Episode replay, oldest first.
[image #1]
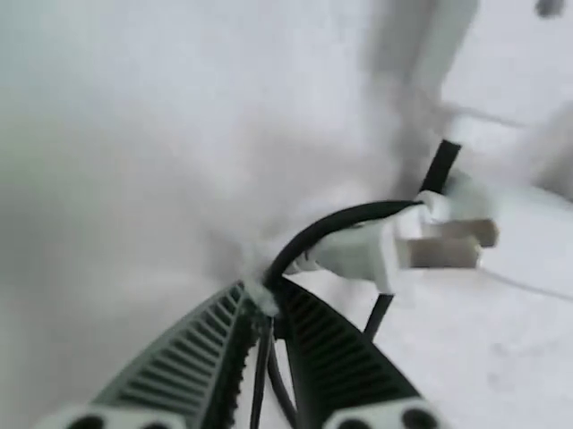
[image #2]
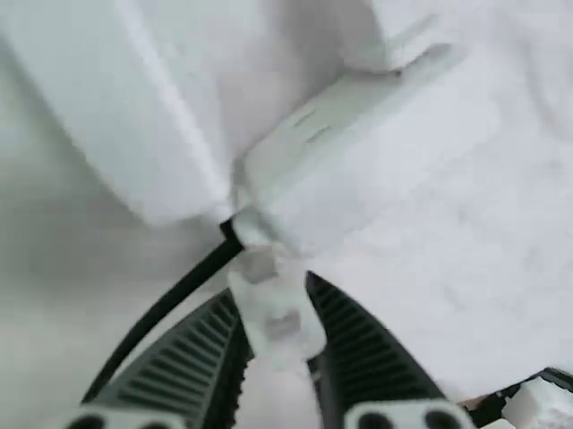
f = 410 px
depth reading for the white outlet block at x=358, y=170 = 10.3cm.
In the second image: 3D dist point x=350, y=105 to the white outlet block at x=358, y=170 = 1.6cm.
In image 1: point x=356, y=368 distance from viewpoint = 9.1cm.
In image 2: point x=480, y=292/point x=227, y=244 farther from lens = Point x=480, y=292.
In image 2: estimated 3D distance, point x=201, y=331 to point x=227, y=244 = 2.9cm.
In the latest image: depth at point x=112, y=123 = 8.4cm.
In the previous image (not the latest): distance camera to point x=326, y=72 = 13.4cm.
